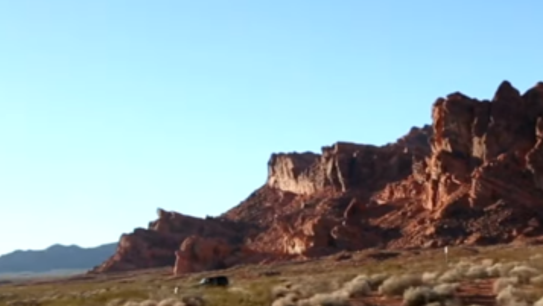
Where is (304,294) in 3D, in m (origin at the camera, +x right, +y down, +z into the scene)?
(1.13, 4.79, 31.77)

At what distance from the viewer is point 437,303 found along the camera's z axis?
26.2 m

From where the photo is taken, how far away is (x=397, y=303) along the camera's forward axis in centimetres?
2791

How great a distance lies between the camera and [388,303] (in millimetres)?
28017

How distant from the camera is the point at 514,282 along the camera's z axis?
30443 mm

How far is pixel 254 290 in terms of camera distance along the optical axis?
3225 cm

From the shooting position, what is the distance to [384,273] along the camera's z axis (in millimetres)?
43559

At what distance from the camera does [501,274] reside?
35529 millimetres

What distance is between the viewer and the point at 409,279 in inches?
1274

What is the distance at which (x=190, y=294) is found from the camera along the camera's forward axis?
41891mm
